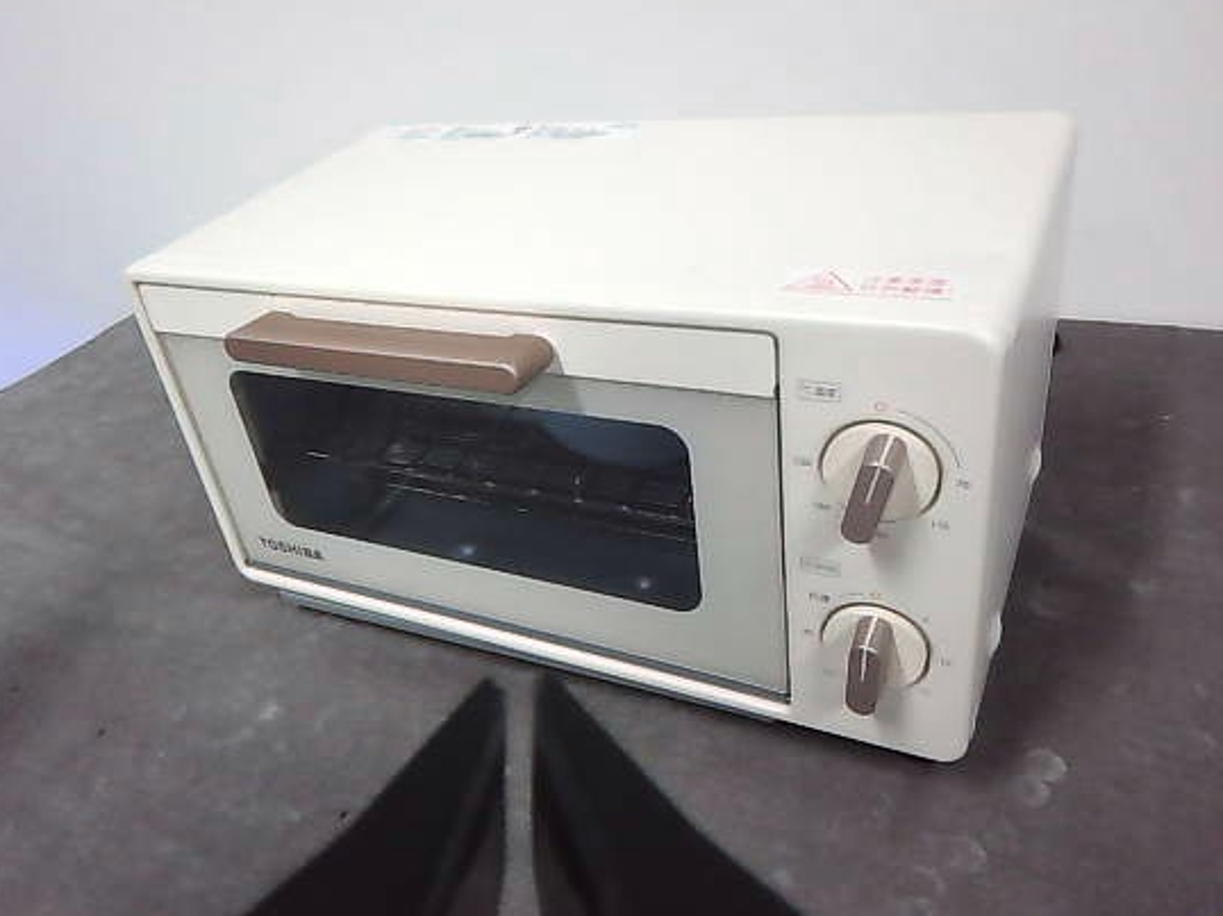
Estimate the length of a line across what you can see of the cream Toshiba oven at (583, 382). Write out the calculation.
Physical size ~ 26.8 cm
Edges: (555, 665), (609, 124)
Apparent size = sqrt((609 - 555)**2 + (665 - 124)**2) = 544 px
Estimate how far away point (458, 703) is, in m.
0.481
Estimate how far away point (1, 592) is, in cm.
61.7
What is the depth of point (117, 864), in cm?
43.1
